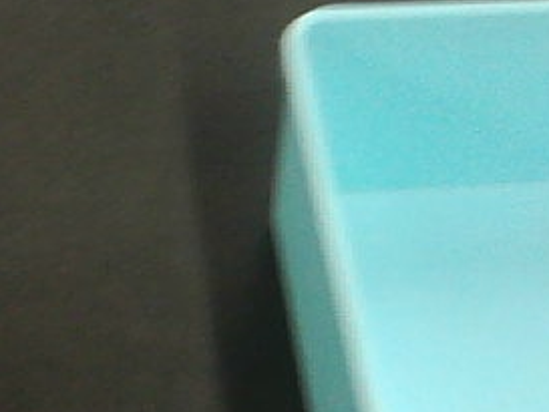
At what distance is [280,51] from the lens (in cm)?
43.3

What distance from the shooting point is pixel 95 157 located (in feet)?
1.29

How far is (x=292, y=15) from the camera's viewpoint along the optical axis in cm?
44.4

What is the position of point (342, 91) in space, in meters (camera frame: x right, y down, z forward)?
(0.023, -0.039, 0.347)

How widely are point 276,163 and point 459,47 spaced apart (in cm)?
9.7

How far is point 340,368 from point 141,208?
136 mm

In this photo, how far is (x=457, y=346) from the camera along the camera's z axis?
14.84 inches

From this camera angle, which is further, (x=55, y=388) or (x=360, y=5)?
(x=360, y=5)

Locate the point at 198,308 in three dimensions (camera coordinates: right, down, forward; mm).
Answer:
(-28, 38, 368)

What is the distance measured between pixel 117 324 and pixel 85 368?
0.02 m

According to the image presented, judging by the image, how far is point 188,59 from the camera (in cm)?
42.5

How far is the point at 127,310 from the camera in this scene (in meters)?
0.36

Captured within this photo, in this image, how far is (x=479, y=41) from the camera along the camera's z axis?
1.100ft

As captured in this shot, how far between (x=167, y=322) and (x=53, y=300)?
0.142 feet

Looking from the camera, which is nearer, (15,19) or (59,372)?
(59,372)

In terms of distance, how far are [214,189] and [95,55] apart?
0.08m

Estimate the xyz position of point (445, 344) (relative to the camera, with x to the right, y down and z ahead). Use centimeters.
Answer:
(6.3, 5.2, 37.7)

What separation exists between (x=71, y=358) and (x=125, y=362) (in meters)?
0.02

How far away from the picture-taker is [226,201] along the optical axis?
39.2cm

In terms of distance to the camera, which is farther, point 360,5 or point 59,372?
point 360,5

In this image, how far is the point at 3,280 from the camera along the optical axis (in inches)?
14.24
